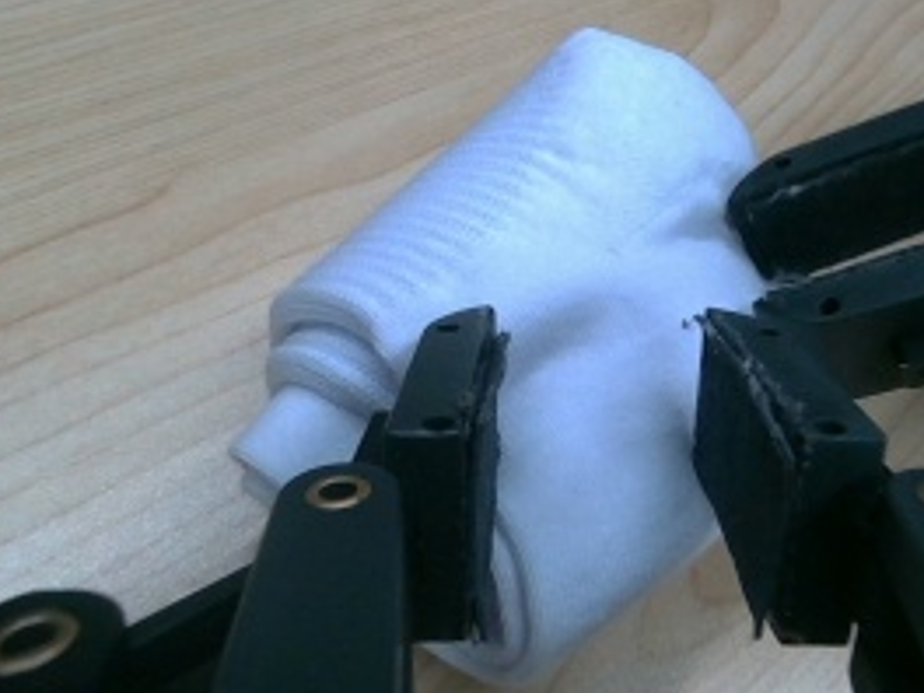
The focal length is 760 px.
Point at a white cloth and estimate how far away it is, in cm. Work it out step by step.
Pixel: (558, 225)
Endpoints: (404, 190), (708, 533)
Size in the image = √((708 − 404)² + (533 − 190)²) = 458 px
Actual size ≈ 7.0 cm
Distance from the camera = focal length × actual size / size in the image = 760 × 7.0 / 458 = 11.6 cm
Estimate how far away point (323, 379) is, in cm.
9.5
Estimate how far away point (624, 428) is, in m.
0.10
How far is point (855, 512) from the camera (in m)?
0.07
